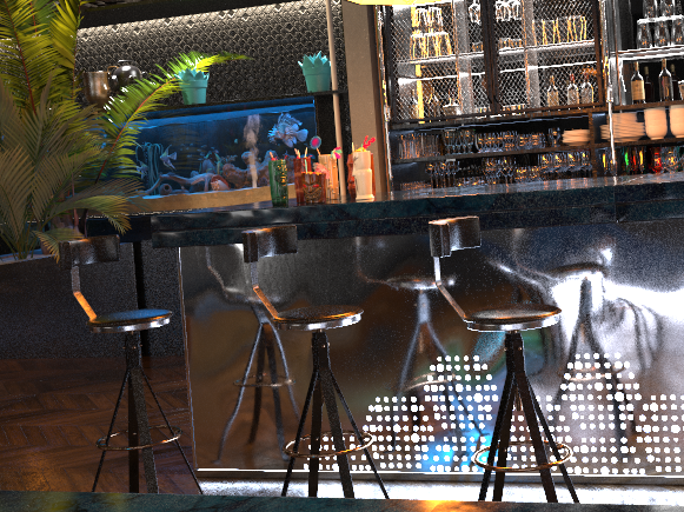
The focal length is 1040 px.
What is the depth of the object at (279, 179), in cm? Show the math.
Opposite edges: (272, 151), (274, 207)
Real span ≈ 24.8 cm
Apparent span = √((274 - 272)² + (207 - 151)²) = 56 px
Distance from the camera = focal length × real span / apparent span = 1040 × 24.8 / 56 = 460.6 cm
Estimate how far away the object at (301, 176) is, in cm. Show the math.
Opposite edges: (306, 146), (303, 205)
Real span ≈ 26.5 cm
Apparent span = √((306 - 303)² + (205 - 146)²) = 59 px
Distance from the camera = focal length × real span / apparent span = 1040 × 26.5 / 59 = 467.1 cm
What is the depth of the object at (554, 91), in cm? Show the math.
Opposite edges: (552, 75), (552, 108)
Real span ≈ 22.9 cm
Apparent span = 108 - 75 = 33 px
Distance from the camera = focal length × real span / apparent span = 1040 × 22.9 / 33 = 721.7 cm
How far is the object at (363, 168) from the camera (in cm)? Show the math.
Opposite edges: (365, 136), (364, 201)
Real span ≈ 28.2 cm
Apparent span = √((365 - 364)² + (201 - 136)²) = 65 px
Distance from the camera = focal length × real span / apparent span = 1040 × 28.2 / 65 = 451.2 cm
